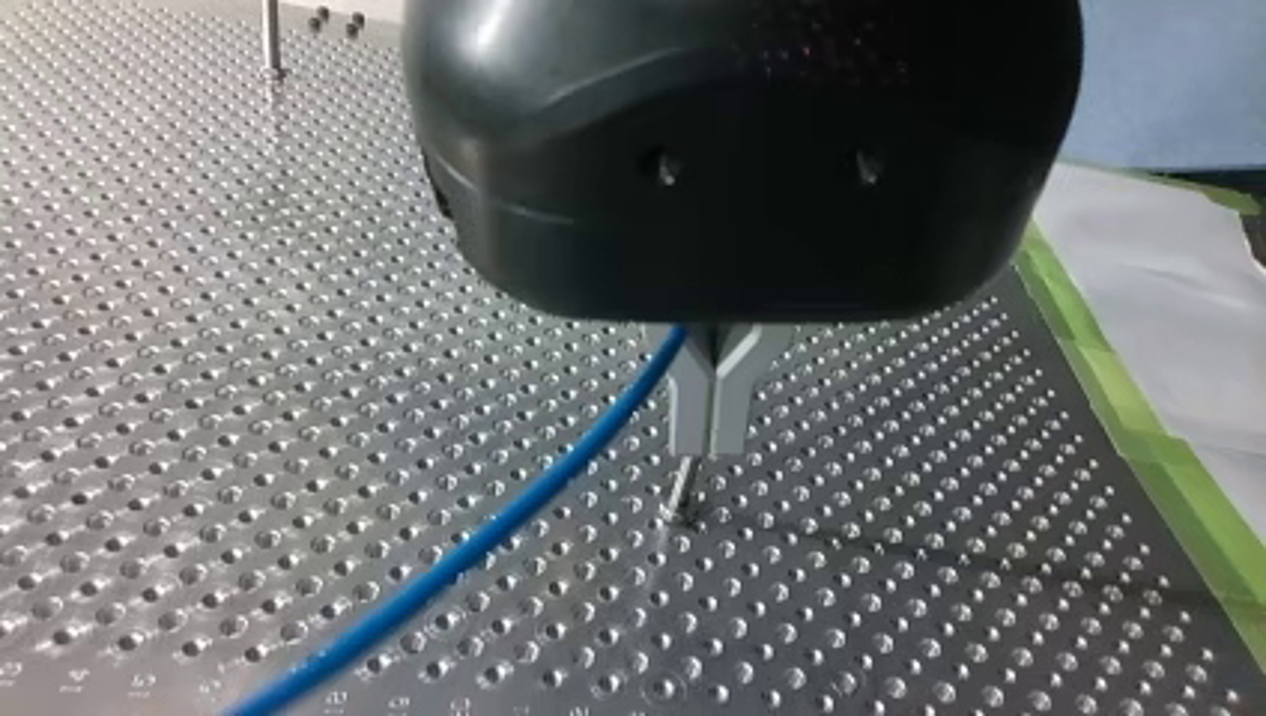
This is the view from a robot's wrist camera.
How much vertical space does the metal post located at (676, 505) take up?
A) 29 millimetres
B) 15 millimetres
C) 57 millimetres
A
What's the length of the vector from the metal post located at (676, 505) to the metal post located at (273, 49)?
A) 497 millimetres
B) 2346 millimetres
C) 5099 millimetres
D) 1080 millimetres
A
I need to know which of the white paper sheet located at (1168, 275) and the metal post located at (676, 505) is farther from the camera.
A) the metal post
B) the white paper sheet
B
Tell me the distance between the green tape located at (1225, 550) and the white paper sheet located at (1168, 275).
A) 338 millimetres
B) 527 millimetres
A
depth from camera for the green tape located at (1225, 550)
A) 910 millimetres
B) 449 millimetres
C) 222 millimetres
B
